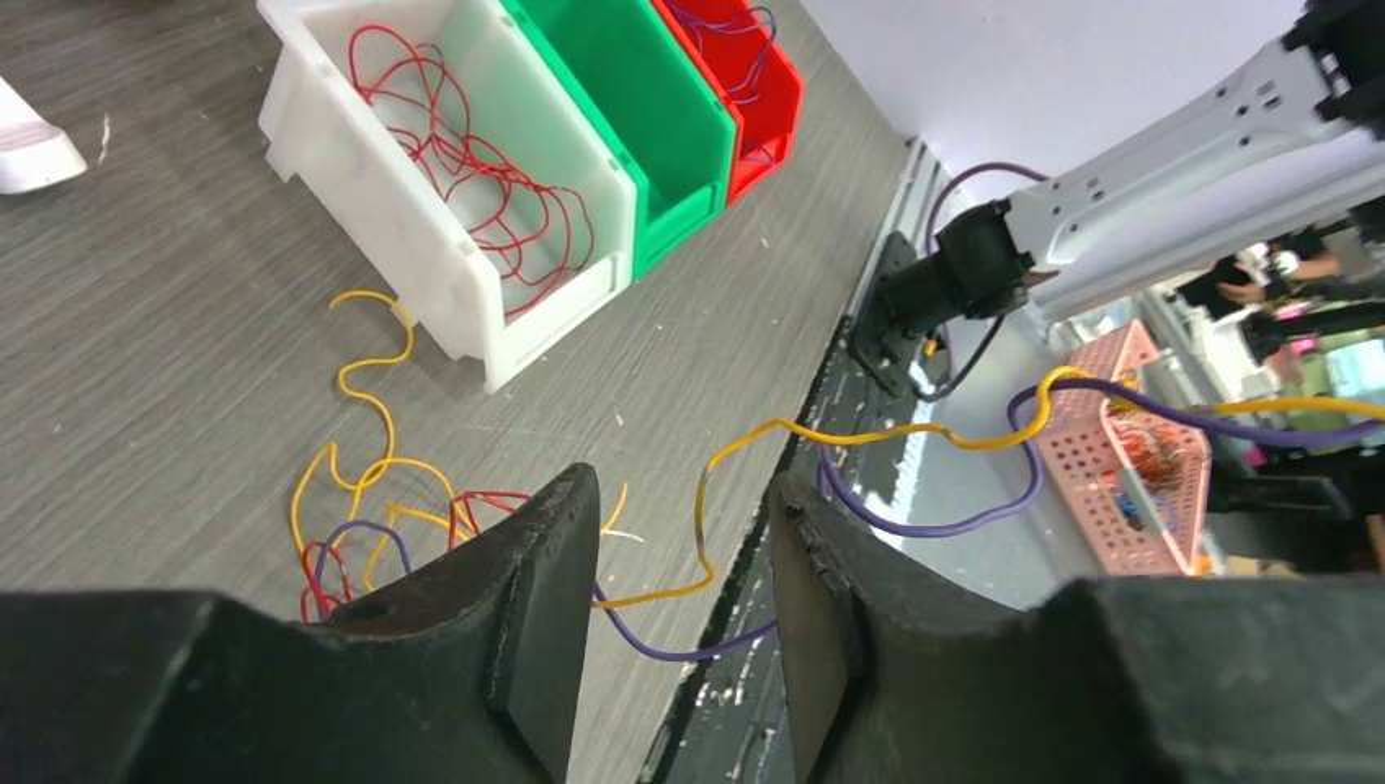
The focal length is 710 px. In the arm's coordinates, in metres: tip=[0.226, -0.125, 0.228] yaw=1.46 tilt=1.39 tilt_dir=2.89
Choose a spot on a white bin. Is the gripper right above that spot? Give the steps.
White bin: at (334, 146)
Spot straight below the gripper: (377, 616)
Offset right in the picture ≈ -0.071 m
Offset up in the picture ≈ 0.186 m
Picture right, in the arm's axes = (cos(yaw), sin(yaw)) = (cos(1.46), sin(1.46)) = (0.111, 0.994)
Picture up, in the arm's axes = (-sin(yaw), cos(yaw)) = (-0.994, 0.111)
Move = offset right × picture right + offset up × picture up = -0.071 × (0.111, 0.994) + 0.186 × (-0.994, 0.111) = (-0.193, -0.050) m
Target = tip + move = (0.226, -0.125) + (-0.193, -0.050) = (0.033, -0.175) m
Length of the move = √((-0.193)² + (-0.050)²) = 0.199 m
Lined up (within 0.02 m)? 0.199 ≥ 0.02, so no
